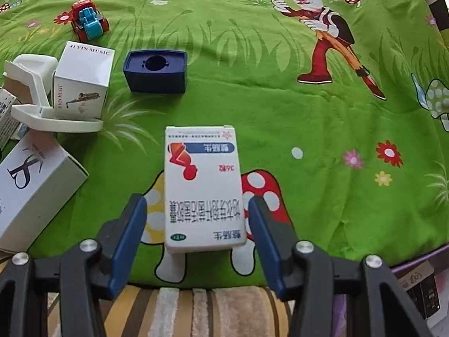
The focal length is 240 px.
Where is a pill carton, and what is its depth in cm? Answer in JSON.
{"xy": [202, 190], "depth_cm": 12.2}
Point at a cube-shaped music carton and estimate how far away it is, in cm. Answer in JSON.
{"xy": [81, 79], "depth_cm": 14.7}
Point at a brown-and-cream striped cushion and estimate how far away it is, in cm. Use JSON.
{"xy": [175, 325], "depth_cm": 9.1}
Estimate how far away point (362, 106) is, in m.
0.205
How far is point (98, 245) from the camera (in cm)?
7.4
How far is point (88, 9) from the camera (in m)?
0.215
